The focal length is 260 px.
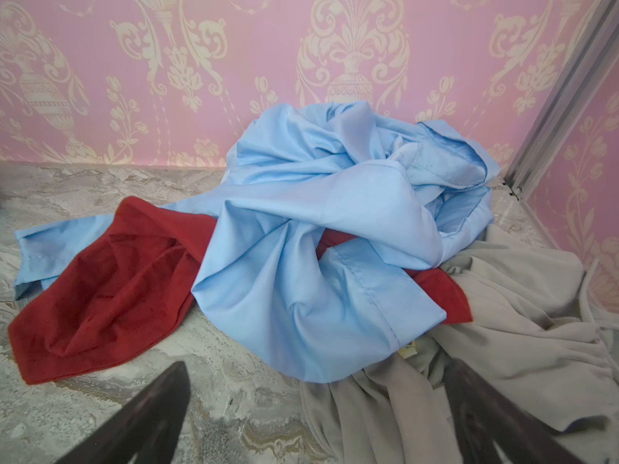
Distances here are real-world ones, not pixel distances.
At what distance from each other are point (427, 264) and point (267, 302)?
0.146 meters

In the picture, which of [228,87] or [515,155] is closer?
[228,87]

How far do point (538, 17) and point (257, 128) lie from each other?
400 mm

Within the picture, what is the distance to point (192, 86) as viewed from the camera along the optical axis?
440mm

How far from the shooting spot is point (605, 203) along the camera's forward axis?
339 mm

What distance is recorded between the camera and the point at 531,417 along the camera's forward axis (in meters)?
0.197

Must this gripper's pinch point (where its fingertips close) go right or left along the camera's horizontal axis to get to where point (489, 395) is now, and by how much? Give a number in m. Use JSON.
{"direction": "right", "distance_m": 0.050}

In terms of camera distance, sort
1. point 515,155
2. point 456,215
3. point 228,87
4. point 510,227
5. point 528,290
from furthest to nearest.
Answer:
point 515,155 > point 228,87 > point 510,227 > point 456,215 > point 528,290

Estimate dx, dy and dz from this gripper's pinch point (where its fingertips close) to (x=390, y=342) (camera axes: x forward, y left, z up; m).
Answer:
(0.099, -0.059, -0.028)

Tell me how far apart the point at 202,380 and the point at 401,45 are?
471 millimetres

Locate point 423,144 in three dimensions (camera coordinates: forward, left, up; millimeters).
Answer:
(279, -124, 90)

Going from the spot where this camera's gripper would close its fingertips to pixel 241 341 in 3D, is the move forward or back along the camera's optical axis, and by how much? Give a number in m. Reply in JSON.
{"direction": "forward", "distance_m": 0.089}

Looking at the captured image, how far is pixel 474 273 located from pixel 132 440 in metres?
0.289

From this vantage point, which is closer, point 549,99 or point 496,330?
point 496,330

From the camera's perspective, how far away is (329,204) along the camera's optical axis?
0.693 feet

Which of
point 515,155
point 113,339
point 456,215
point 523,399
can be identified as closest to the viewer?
point 523,399

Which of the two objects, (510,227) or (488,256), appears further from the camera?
(510,227)

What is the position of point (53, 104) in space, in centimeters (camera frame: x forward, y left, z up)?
(49.0, 47.7, 22.3)

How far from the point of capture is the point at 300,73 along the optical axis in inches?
16.09

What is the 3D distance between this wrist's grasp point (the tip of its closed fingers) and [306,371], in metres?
0.116

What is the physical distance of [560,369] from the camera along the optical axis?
7.31 inches

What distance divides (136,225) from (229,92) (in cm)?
28.1

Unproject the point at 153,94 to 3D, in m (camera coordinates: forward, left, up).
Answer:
(0.458, 0.274, 0.226)

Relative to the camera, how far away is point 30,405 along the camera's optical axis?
0.823ft

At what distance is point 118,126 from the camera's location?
1.660 feet

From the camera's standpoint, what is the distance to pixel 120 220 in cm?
26.2

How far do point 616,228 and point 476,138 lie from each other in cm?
22.1
